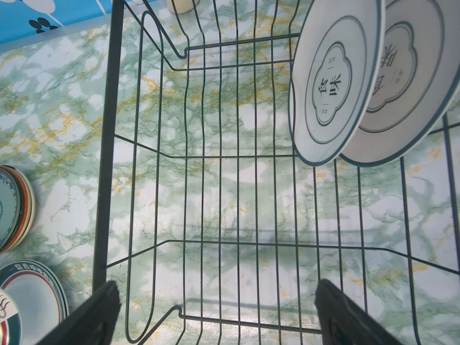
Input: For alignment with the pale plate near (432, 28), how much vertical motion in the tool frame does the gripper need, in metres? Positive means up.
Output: 0.115
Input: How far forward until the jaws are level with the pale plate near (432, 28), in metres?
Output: 0.129
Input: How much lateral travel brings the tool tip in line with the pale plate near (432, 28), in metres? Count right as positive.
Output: 0.171
